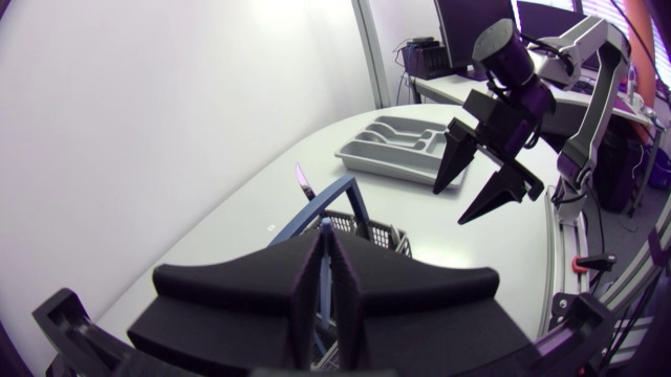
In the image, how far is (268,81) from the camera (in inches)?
32.82

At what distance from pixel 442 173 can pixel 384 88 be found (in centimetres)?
84.6

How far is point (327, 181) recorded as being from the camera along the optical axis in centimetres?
68.2

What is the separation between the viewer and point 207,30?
1.959ft

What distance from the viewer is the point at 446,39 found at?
982mm

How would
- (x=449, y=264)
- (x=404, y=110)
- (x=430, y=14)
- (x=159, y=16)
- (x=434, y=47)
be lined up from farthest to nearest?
(x=430, y=14) → (x=434, y=47) → (x=404, y=110) → (x=159, y=16) → (x=449, y=264)

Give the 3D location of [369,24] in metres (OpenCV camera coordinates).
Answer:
(0.187, -0.623, 0.863)

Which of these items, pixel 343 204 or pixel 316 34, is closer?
pixel 343 204

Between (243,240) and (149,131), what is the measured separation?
15.99 inches

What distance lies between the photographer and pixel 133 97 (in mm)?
469

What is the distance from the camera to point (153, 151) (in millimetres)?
546

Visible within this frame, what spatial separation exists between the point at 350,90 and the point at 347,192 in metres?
1.042

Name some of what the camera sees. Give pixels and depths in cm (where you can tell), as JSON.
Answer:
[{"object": "blue arched handle", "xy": [355, 199], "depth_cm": 32.0}, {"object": "grey moulded organizer tray", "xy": [383, 169], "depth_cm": 61.3}, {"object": "metal knife blade", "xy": [305, 181]}]

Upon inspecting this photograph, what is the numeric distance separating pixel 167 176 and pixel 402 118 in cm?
78.7

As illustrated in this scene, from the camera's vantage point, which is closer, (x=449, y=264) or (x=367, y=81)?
(x=449, y=264)

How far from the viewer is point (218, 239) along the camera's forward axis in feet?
1.919

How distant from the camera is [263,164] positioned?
0.879m

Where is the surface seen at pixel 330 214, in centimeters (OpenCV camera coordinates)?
(0.9, 7.2, 39.2)
